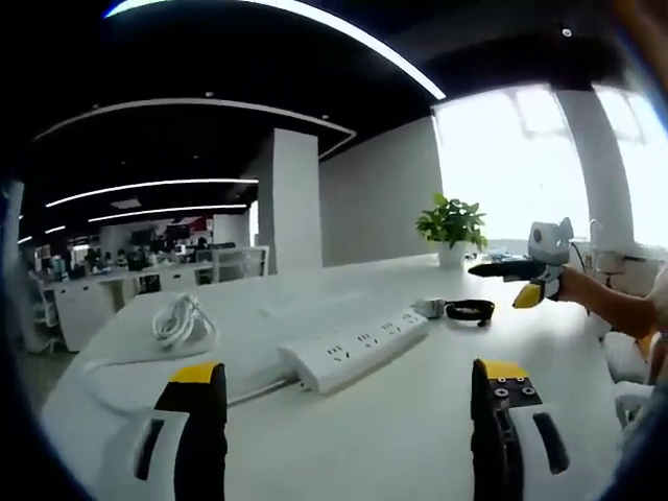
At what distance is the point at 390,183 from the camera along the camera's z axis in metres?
2.817

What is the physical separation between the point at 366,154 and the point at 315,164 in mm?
794

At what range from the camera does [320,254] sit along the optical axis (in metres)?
3.130

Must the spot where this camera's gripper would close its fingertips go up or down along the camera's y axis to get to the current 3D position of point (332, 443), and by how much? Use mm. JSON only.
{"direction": "down", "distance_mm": 83}

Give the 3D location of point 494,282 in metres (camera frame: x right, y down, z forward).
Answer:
(0.486, 0.060, 0.600)

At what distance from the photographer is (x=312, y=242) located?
303.4 centimetres

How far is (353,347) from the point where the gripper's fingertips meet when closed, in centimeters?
12.3

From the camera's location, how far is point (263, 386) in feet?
0.648

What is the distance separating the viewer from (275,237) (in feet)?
8.855

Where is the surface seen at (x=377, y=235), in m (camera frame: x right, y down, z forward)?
(0.463, -0.404, 3.108)

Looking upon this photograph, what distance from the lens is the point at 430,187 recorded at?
94.25 inches

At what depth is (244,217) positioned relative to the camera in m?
4.911

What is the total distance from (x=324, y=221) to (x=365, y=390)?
3943mm

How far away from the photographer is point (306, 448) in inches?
4.68

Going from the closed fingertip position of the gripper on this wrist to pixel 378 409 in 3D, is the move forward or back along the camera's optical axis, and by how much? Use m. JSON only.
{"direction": "forward", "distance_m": 0.038}

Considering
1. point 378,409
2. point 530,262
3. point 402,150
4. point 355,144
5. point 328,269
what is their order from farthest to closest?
1. point 355,144
2. point 402,150
3. point 328,269
4. point 530,262
5. point 378,409

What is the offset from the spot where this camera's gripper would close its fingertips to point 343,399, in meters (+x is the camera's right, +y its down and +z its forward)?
(0.002, 0.077, 0.057)

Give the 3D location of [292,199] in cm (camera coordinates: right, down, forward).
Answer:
(-69.0, -85.0, 280.3)

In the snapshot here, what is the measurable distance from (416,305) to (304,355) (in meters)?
0.241

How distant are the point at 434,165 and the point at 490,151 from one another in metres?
0.718

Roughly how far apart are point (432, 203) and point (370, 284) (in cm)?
208.8

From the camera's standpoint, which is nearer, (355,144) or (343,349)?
(343,349)

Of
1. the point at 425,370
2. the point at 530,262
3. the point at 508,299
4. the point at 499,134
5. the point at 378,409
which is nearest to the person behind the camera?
the point at 378,409

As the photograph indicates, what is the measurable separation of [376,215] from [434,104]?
1.789m

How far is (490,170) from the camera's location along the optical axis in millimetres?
1836

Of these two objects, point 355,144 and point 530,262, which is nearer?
point 530,262

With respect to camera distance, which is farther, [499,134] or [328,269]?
[499,134]
